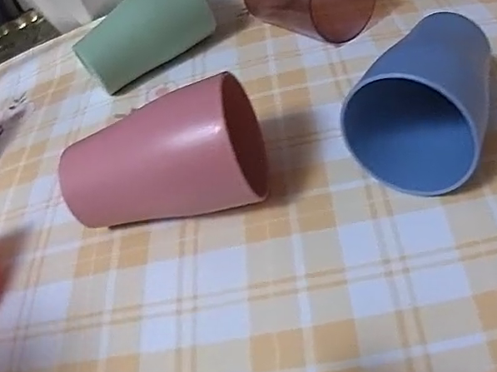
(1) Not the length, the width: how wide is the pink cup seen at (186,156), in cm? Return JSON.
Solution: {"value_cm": 6.1}
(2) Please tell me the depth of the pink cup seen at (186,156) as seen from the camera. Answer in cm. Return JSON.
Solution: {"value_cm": 24.0}
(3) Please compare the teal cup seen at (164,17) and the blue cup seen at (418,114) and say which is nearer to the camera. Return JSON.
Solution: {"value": "blue cup"}
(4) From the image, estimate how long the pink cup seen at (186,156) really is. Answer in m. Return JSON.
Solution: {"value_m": 0.116}
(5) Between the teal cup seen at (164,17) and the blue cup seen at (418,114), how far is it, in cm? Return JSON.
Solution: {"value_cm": 21.3}
